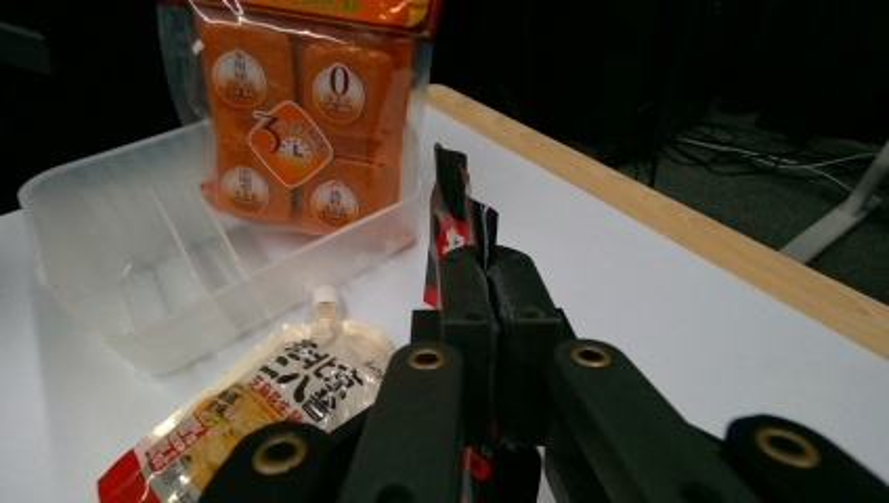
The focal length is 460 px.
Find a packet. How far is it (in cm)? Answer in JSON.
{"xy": [300, 74], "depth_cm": 30.0}
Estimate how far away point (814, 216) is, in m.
1.425
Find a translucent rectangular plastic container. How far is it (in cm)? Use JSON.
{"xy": [170, 275], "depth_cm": 35.5}
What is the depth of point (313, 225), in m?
0.348
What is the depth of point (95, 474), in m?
0.243
